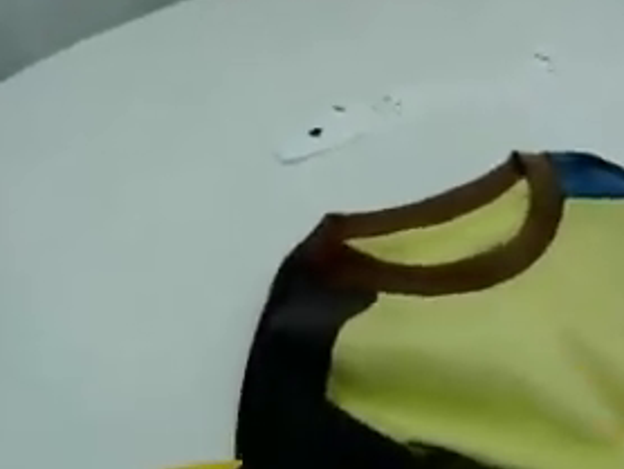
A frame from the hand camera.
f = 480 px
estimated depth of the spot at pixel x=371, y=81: 38.5cm
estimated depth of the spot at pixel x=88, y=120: 44.9cm
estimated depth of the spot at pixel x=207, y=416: 19.3cm
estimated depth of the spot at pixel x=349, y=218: 24.7cm
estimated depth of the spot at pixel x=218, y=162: 33.3cm
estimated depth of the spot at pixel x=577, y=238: 20.8cm
